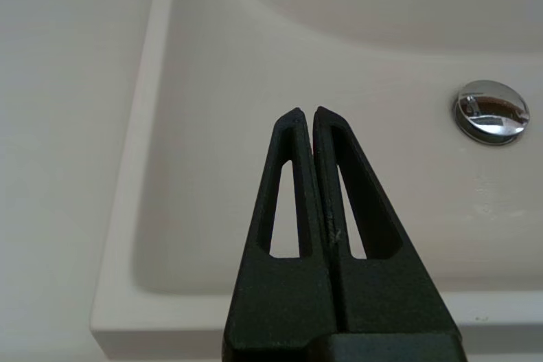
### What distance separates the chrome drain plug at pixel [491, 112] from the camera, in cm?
Maybe 42.5 centimeters.

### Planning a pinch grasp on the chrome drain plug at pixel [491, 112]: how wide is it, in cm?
Around 7.0 centimeters across.

